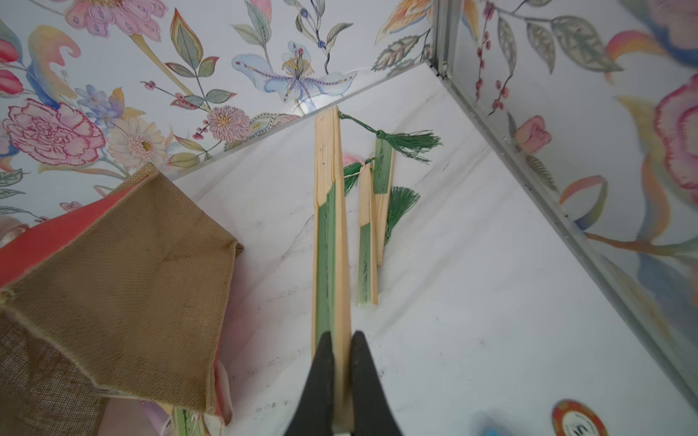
What is the distance between the camera and the surface at <137, 383>?
A: 31 cm B: 12 cm C: 20 cm
Answer: C: 20 cm
What distance is the surface at <96, 170> from the camera at?
A: 29 cm B: 16 cm C: 8 cm D: 54 cm
Answer: D: 54 cm
Please give distance of the surface at <550, 167> from the surface at <346, 293>.
A: 115 cm B: 24 cm C: 40 cm D: 68 cm
Answer: C: 40 cm
I want to know how far the surface at <156, 205> is from the surface at <96, 170>.
A: 39 cm B: 18 cm
Answer: A: 39 cm
Tell me if the surface at <550, 167> is nearer to the camera than 20 cm.
A: No B: Yes
Answer: A: No
Is it the case that the surface at <346, 293> is closer to the camera than the surface at <328, 377>?
A: Yes B: No
Answer: B: No
Which would the camera see as farther away: the surface at <156, 205> or the surface at <253, 186>?
A: the surface at <253, 186> B: the surface at <156, 205>
Answer: A: the surface at <253, 186>
